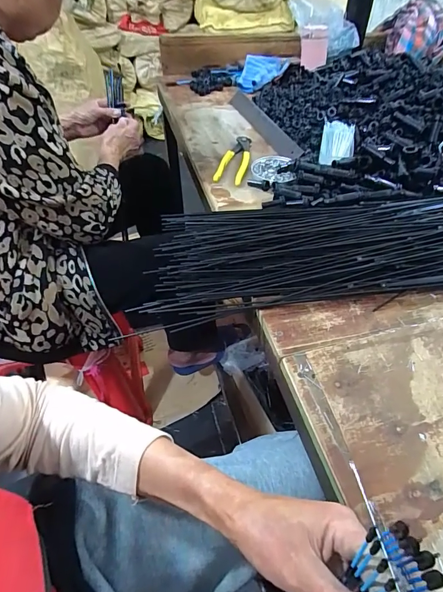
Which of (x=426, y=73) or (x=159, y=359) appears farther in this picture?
(x=159, y=359)

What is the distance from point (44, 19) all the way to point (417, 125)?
2.081 feet

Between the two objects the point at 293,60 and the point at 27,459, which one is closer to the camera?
the point at 27,459

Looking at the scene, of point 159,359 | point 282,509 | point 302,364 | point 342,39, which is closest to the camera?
point 282,509

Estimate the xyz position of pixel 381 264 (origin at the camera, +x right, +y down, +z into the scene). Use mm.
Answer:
(210, -40, 470)

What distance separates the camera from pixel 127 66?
196.1cm

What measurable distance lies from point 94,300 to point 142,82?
1.734m

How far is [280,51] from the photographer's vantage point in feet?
3.213

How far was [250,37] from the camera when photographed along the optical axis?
0.966m

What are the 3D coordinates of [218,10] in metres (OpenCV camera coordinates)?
(-0.008, -1.295, 1.753)

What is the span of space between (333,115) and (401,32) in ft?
1.451

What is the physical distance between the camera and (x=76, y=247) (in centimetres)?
70.1

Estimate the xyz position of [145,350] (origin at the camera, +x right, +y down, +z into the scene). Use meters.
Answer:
(-0.261, 0.195, 1.293)

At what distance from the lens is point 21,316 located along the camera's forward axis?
0.653 m

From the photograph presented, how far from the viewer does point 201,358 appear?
3.371 feet

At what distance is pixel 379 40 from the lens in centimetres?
104.5

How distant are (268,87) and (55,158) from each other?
1.876 feet

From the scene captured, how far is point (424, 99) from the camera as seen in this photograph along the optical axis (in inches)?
27.86

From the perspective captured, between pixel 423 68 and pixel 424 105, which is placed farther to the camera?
pixel 423 68

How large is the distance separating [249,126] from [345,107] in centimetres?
20.3

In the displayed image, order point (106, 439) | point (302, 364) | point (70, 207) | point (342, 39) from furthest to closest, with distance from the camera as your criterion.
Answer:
1. point (342, 39)
2. point (70, 207)
3. point (302, 364)
4. point (106, 439)

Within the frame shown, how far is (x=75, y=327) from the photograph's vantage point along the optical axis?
2.386ft

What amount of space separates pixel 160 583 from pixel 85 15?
2.156 m
